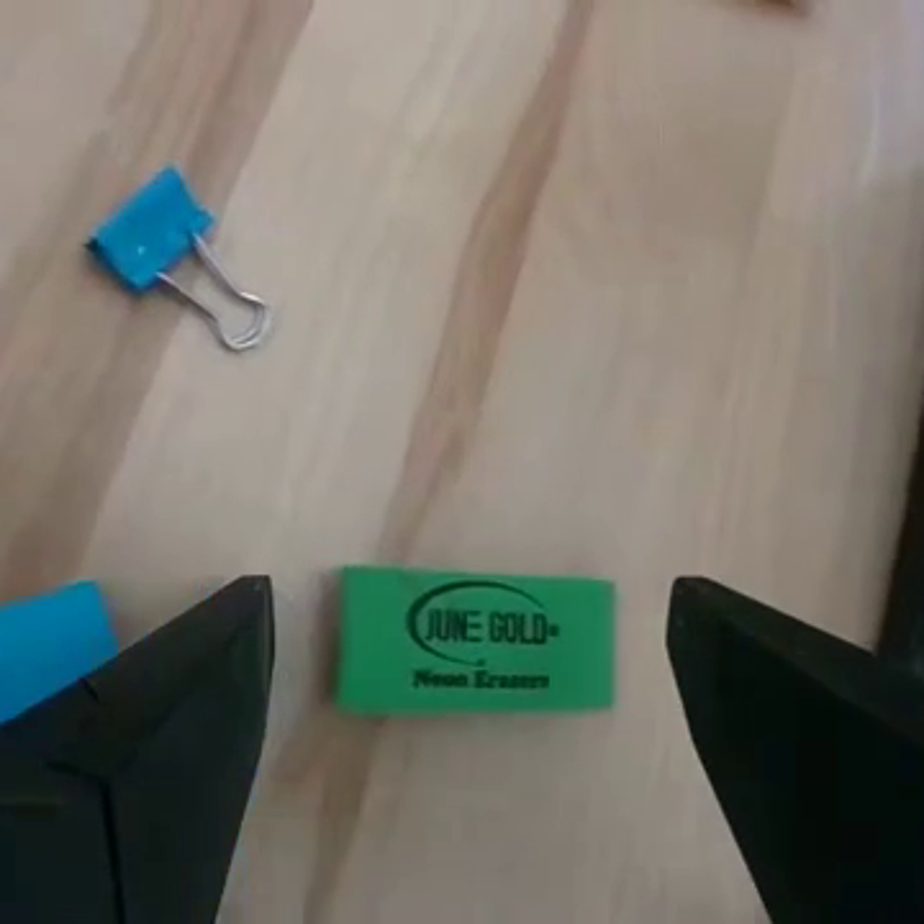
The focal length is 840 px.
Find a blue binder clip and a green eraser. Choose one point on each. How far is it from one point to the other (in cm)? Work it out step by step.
Blue binder clip: pixel (175, 247), depth ~ 11.3 cm
Green eraser: pixel (478, 642), depth ~ 11.6 cm
Difference across the image ~ 6.8 cm
Depth difference = 11.6 - 11.3 = 0.3 cm
Distance = sqrt(difference across the image**2 + depth difference**2) = sqrt(6.8**2 + 0.3**2) = 6.8 cm
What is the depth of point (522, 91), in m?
0.143
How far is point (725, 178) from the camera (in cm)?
16.0
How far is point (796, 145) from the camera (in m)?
0.169
